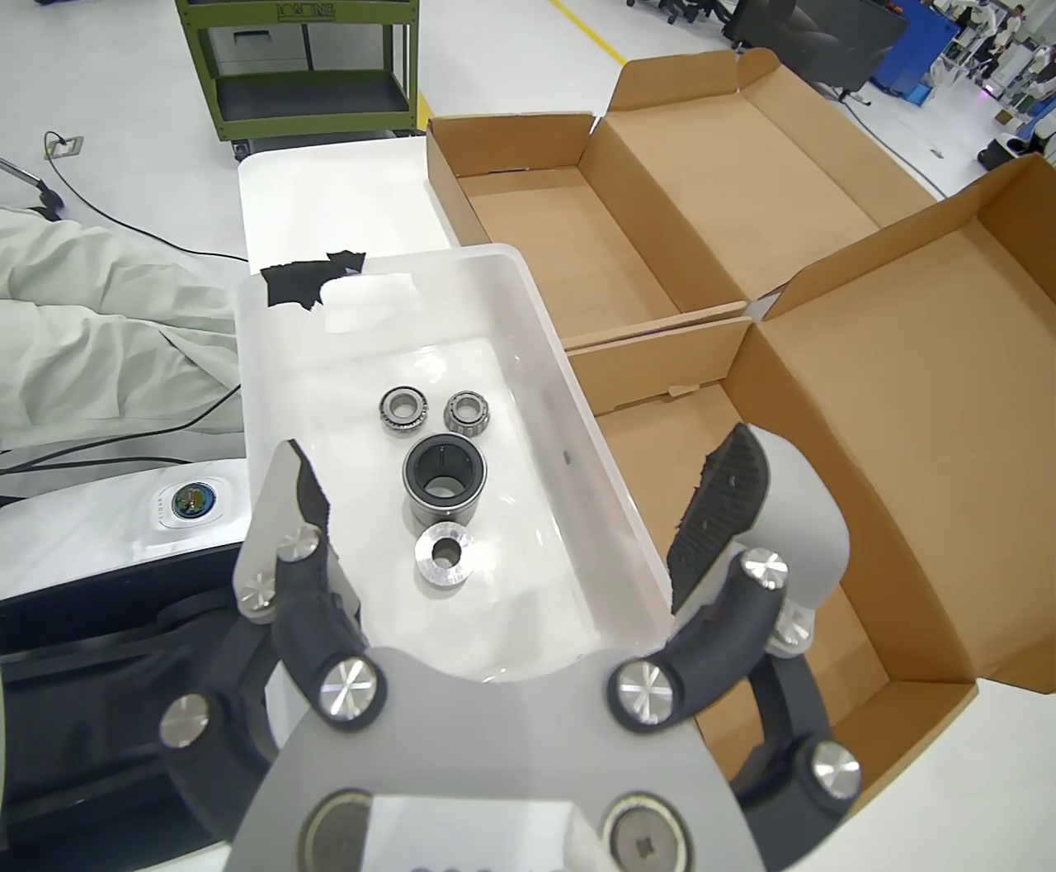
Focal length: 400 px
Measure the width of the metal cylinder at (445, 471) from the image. approx. 5.0cm
